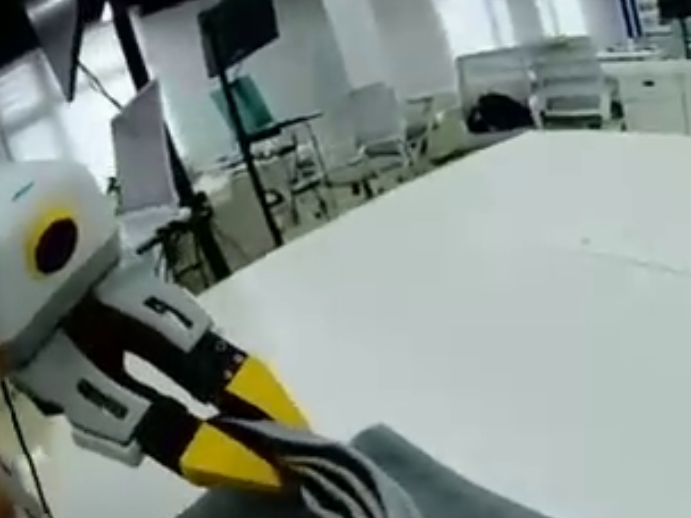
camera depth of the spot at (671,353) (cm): 28.5
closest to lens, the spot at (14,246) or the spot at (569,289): spot at (14,246)
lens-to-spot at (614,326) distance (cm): 33.9
